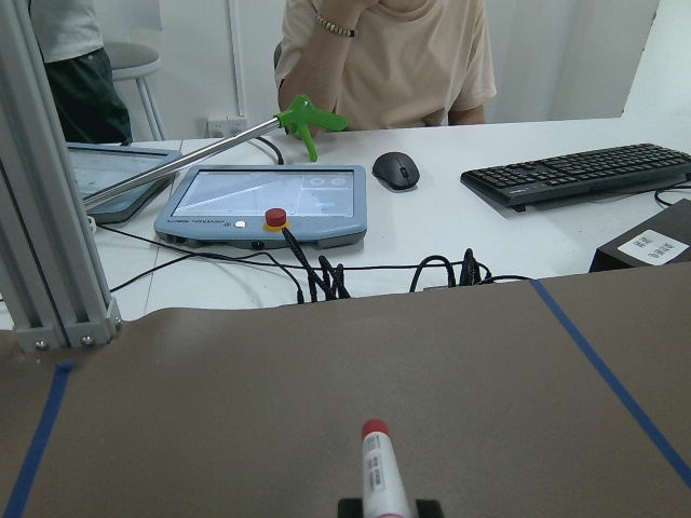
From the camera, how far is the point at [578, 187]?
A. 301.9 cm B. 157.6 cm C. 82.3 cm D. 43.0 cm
C. 82.3 cm
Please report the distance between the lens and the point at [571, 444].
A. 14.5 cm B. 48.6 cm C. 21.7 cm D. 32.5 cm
D. 32.5 cm
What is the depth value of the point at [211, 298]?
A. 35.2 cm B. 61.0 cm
B. 61.0 cm
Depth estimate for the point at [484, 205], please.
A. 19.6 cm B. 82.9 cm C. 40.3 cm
B. 82.9 cm
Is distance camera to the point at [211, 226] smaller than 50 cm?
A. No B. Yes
A. No
